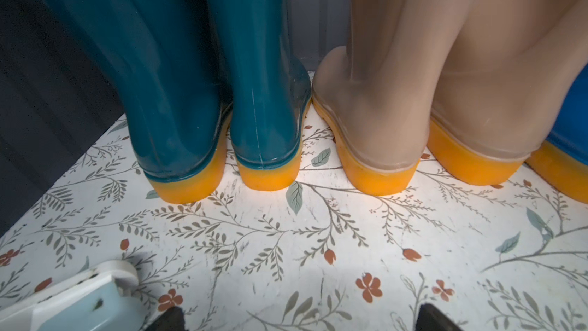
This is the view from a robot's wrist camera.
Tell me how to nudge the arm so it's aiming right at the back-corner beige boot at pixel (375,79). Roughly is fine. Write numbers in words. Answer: five centimetres to the right / seven centimetres up
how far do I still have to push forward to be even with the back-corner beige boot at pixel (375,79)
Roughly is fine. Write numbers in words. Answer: eleven centimetres
